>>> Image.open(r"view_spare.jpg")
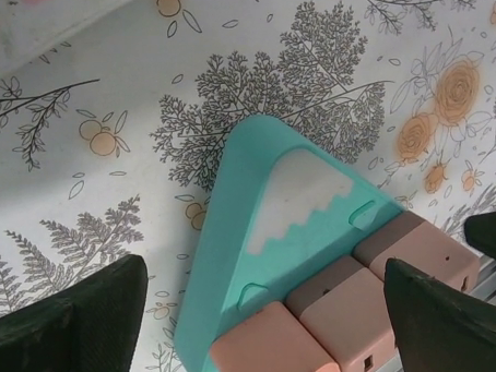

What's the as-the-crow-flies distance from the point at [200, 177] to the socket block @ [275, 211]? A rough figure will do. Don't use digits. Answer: Five centimetres.
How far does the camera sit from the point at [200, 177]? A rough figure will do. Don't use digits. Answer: Twenty centimetres.
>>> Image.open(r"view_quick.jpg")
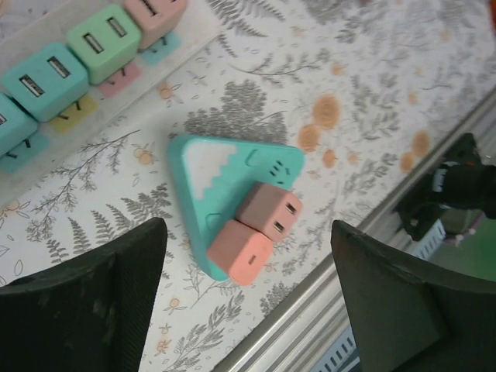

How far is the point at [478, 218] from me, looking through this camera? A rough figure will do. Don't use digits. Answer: Fifty-one centimetres.
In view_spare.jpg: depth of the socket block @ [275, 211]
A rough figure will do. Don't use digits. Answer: Seventeen centimetres.
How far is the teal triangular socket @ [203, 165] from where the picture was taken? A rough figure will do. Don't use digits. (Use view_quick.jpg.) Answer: Twenty-five centimetres.
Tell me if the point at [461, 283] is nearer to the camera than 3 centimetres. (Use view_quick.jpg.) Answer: No.
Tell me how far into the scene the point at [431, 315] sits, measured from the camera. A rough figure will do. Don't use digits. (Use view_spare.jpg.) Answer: Ten centimetres.
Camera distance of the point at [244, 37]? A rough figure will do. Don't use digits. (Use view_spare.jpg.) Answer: Nineteen centimetres.
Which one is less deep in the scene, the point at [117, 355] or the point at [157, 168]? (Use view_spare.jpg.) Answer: The point at [117, 355].
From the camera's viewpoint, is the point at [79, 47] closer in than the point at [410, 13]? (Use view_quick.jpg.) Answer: Yes.
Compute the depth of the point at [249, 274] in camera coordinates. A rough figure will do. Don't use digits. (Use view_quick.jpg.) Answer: Twenty-four centimetres.
